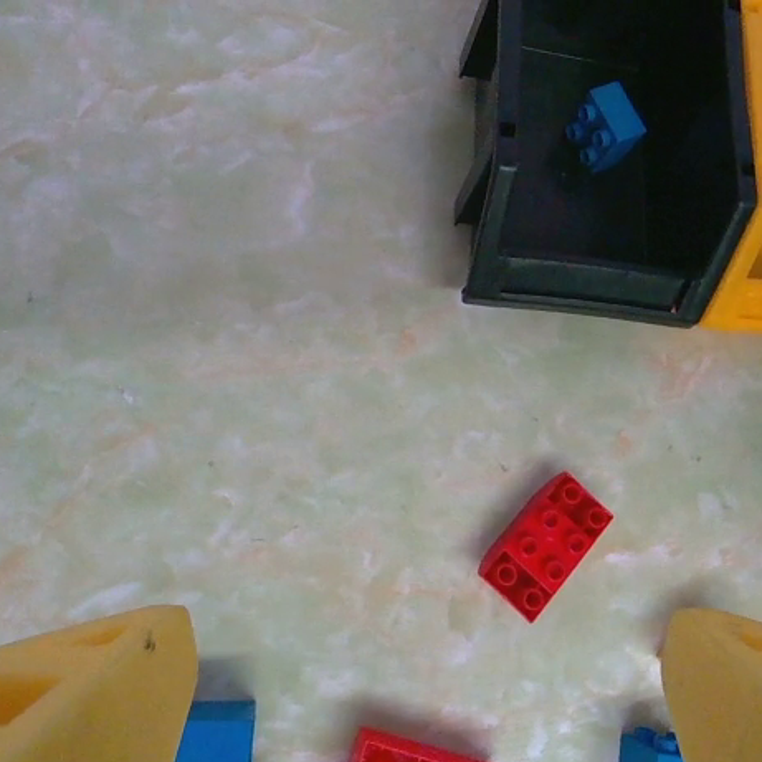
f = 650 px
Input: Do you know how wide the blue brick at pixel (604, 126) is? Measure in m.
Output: 0.034m
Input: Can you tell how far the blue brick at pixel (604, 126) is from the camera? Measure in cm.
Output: 33.5cm
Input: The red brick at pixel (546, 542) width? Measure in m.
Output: 0.035m
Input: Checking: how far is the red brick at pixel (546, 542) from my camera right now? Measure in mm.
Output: 294mm
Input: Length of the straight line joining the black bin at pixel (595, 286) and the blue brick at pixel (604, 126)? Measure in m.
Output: 0.093m
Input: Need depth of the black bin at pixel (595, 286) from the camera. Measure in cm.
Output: 30.7cm
